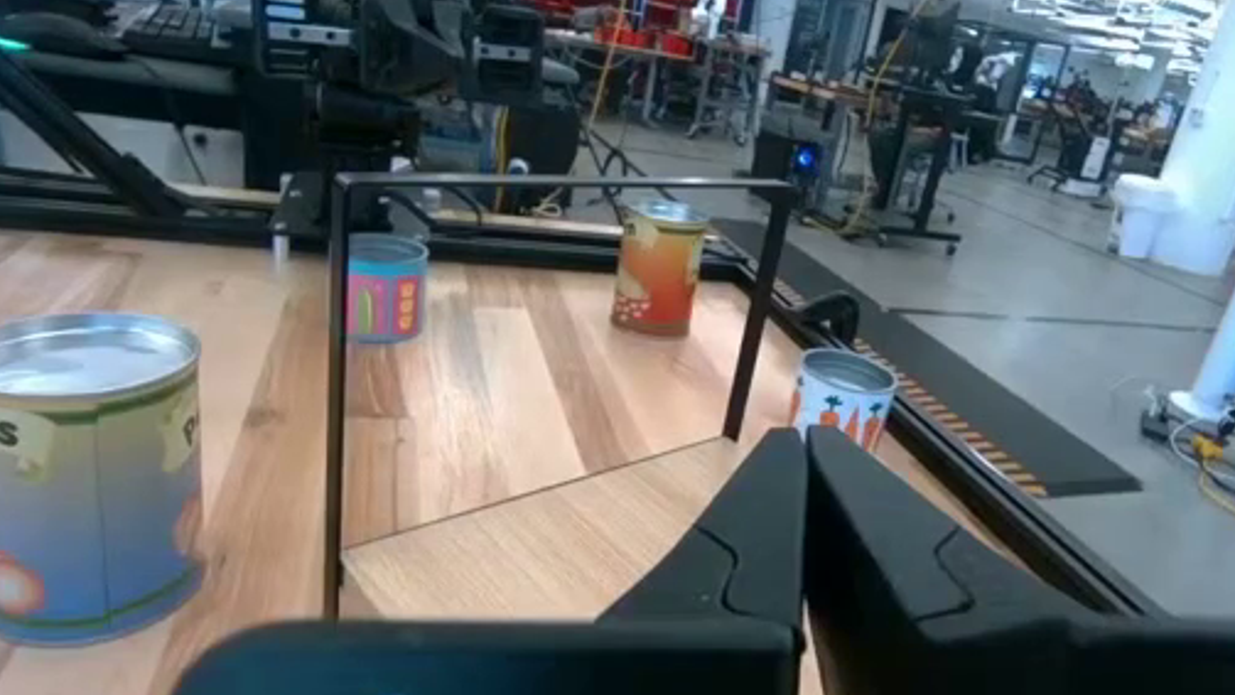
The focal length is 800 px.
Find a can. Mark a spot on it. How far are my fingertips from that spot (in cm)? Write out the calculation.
Where the fingertips would meet: at (794, 466), depth: about 10.9 cm
Can: at (77, 384), depth: about 25.8 cm
Ahead = object depth - fingertip depth = 25.8 - 10.9 = 14.9 cm
Right of the fingertips: about -22.0 cm
Down from the fingertips: about -0.1 cm
Straight-line distance = sqrt(ahead^2 + right^2 + down^2) = sqrt(14.9^2 + (-22.0)^2 + (-0.1)^2) = 26.6 cm
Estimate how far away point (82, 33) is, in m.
1.072
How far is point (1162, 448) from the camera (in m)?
3.332
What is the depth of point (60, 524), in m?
0.263
